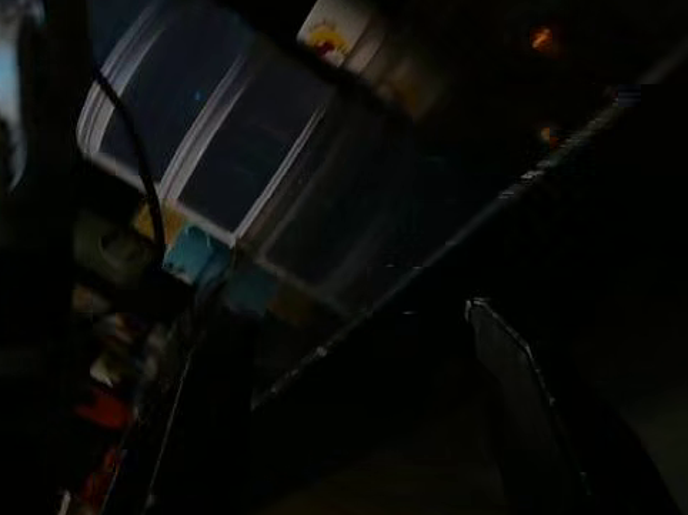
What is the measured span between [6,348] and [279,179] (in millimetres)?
476

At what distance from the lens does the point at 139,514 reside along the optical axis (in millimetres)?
65

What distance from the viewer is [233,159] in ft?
2.219

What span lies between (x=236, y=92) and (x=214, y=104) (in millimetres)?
31

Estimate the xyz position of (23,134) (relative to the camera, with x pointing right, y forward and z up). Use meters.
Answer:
(-0.132, 0.229, 0.051)

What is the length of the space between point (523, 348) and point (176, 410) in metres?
0.050

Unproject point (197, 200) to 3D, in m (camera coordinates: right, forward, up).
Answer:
(-0.174, 0.676, 0.069)

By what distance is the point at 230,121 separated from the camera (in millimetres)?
669

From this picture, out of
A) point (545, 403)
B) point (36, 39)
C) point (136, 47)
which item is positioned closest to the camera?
point (545, 403)

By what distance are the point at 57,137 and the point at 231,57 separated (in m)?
0.471

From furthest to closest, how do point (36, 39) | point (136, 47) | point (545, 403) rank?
point (136, 47) → point (36, 39) → point (545, 403)

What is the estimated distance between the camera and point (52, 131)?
0.787 feet

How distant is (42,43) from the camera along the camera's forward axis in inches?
9.15

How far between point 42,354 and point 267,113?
49.4cm

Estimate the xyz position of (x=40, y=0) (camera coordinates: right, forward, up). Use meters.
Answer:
(-0.125, 0.227, 0.106)

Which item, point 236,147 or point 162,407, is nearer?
point 162,407

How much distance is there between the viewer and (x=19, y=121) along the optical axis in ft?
0.747

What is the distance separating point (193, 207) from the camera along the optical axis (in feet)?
2.225

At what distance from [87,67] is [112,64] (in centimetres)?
41.1

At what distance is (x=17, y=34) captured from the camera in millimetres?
224

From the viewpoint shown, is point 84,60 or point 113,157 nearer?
point 84,60

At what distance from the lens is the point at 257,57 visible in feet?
2.255

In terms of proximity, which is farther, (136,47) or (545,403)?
(136,47)
